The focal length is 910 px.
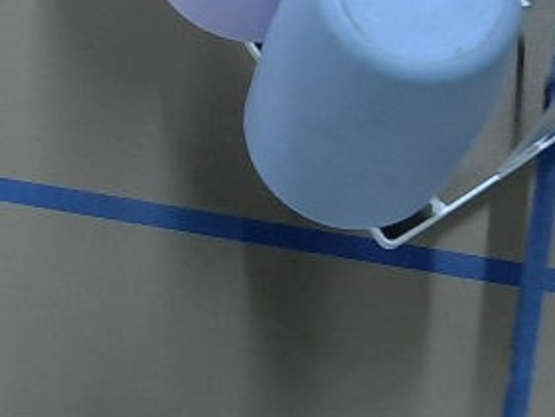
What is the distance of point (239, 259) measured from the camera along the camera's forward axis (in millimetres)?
377

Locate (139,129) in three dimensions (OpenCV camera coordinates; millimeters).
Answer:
(-58, -33, 388)

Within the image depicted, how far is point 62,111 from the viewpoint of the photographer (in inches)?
15.40

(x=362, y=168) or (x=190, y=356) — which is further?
(x=190, y=356)

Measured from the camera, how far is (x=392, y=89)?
23.2cm

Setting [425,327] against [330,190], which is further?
[425,327]

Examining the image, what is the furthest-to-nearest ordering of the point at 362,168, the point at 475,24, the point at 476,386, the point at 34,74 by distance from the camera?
the point at 34,74 → the point at 476,386 → the point at 362,168 → the point at 475,24

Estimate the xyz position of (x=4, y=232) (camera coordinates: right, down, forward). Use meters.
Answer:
(-0.114, 0.010, 0.384)

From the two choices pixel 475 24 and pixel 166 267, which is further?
pixel 166 267

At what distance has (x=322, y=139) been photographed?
257 mm

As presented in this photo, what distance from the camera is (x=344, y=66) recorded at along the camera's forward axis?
0.23 meters

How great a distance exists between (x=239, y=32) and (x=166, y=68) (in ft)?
0.29

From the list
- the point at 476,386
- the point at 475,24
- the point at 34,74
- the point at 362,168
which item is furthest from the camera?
the point at 34,74

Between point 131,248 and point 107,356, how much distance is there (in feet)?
0.15

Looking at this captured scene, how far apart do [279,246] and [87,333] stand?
0.09 meters

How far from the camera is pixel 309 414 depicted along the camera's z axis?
366 millimetres

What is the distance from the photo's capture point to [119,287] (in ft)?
1.24

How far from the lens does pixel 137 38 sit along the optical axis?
395mm

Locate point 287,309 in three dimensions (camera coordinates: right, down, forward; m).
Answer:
(0.004, 0.042, 0.373)

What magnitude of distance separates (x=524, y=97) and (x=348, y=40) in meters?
0.17

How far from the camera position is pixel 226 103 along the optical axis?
1.274 feet

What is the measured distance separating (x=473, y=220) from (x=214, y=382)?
12.6 cm

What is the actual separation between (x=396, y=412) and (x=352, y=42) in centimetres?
18.5
